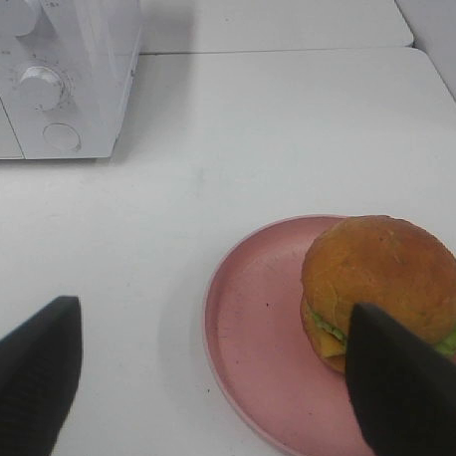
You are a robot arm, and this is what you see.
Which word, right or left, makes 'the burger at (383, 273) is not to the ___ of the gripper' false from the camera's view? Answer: Right.
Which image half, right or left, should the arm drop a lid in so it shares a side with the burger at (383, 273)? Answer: Right.
